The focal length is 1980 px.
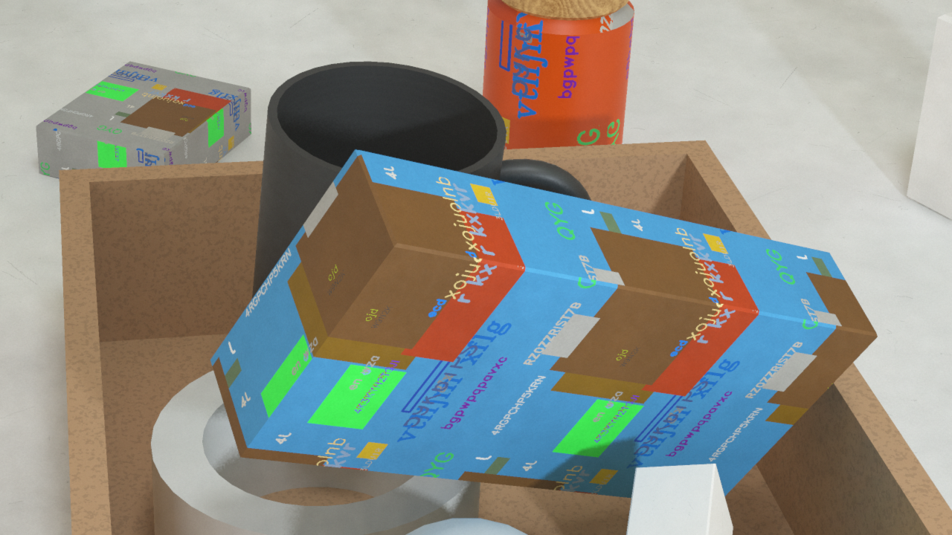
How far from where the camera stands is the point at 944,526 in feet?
1.935

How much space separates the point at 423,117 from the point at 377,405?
166 mm

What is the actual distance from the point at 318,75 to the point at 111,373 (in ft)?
0.556

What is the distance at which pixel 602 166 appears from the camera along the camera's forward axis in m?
0.796

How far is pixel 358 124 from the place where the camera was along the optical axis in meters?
0.694

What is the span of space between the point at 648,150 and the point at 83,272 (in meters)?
0.238

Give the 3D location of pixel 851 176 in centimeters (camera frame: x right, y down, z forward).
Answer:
(18.2, -4.4, 95.7)

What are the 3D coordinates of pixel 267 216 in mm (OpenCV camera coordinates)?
(-69, -17, 655)

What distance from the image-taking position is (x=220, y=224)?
77.5cm

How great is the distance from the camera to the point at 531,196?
1.825 ft

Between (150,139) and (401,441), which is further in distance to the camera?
(150,139)

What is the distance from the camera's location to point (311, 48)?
106.0 cm

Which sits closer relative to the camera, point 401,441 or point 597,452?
point 401,441

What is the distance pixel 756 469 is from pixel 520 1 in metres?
0.250

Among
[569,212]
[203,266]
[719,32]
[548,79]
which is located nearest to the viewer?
[569,212]

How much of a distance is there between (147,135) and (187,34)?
17.9 centimetres

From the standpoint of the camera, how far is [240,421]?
0.553m

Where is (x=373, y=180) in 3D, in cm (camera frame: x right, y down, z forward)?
(-2.7, -2.3, 51.9)

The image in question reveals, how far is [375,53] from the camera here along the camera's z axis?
105.8 cm

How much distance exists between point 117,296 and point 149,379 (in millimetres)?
38

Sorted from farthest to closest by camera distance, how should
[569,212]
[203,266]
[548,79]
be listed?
[548,79] > [203,266] > [569,212]

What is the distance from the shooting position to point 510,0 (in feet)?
2.869
